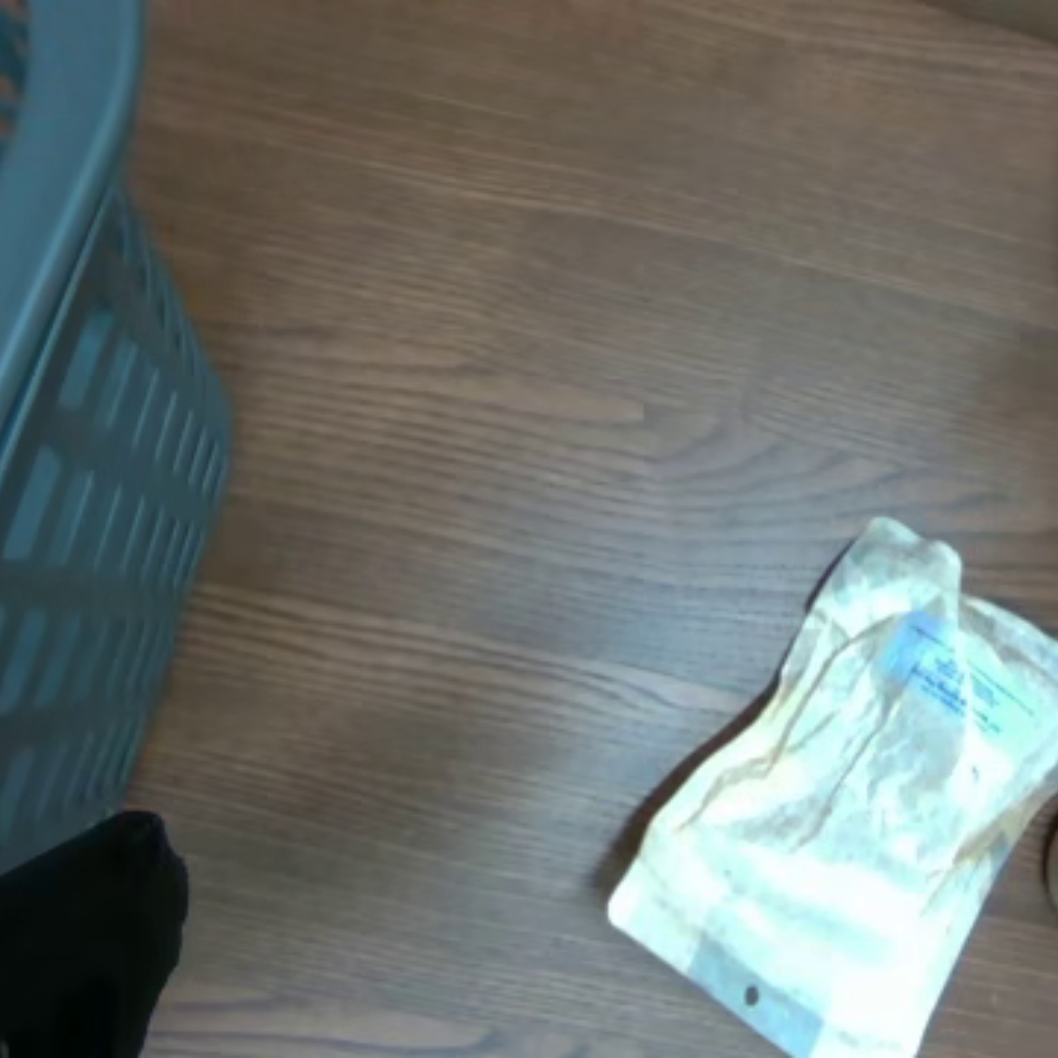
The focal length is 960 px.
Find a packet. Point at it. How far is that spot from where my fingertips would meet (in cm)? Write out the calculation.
Where the fingertips would meet: pixel (638, 870), depth ~ 9.5 cm
Packet: pixel (824, 853), depth ~ 41.4 cm
Forward = object depth - fingertip depth = 41.4 - 9.5 = 31.9 cm
Right of the fingertips ~ 7.7 cm
Down from the fingertips ~ 10.6 cm
Distance = sqrt(forward**2 + right**2 + down**2) = sqrt(31.9**2 + 7.7**2 + 10.6**2) = 34.5 cm
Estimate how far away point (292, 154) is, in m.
0.449
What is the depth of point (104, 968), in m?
0.085
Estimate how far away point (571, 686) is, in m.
0.433
